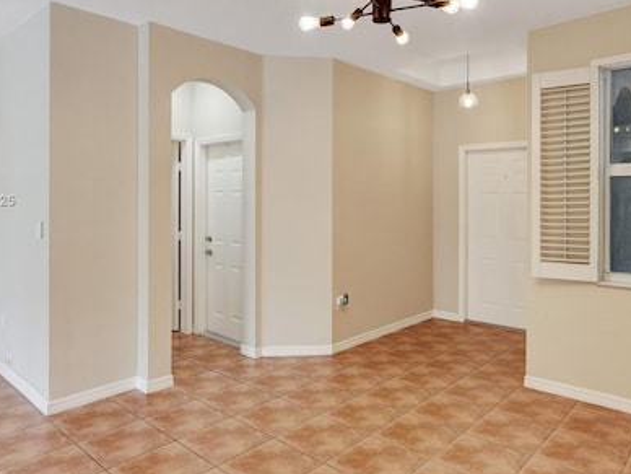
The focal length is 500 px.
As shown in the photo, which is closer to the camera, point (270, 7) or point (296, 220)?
point (270, 7)

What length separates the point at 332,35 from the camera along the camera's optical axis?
13.0ft

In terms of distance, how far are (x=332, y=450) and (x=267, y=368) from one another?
145 centimetres

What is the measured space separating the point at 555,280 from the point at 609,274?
14.0 inches

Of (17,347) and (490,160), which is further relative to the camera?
(490,160)

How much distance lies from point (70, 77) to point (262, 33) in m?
1.43

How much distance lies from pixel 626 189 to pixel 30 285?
4.25 m

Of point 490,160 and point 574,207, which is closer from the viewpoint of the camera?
point 574,207

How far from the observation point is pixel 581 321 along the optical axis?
3.61 m

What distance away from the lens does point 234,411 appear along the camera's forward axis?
3518mm

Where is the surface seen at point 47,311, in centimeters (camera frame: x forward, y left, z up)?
(343, 177, -49)

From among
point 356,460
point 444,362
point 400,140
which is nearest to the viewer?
point 356,460

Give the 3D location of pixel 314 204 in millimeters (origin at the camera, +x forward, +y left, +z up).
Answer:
(4616, 4, 306)

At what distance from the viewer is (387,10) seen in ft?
7.05

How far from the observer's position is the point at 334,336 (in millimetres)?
4746

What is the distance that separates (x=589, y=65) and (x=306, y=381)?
313 cm

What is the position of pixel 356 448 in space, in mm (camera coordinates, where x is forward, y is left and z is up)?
(3005, -243, -1215)

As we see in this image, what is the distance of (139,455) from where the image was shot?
295cm

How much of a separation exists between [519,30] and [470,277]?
2894 millimetres

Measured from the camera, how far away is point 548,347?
150 inches

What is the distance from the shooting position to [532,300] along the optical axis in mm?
3877

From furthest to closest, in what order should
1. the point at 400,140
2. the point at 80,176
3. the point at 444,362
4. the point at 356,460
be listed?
the point at 400,140 > the point at 444,362 > the point at 80,176 > the point at 356,460

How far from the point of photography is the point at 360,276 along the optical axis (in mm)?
4991
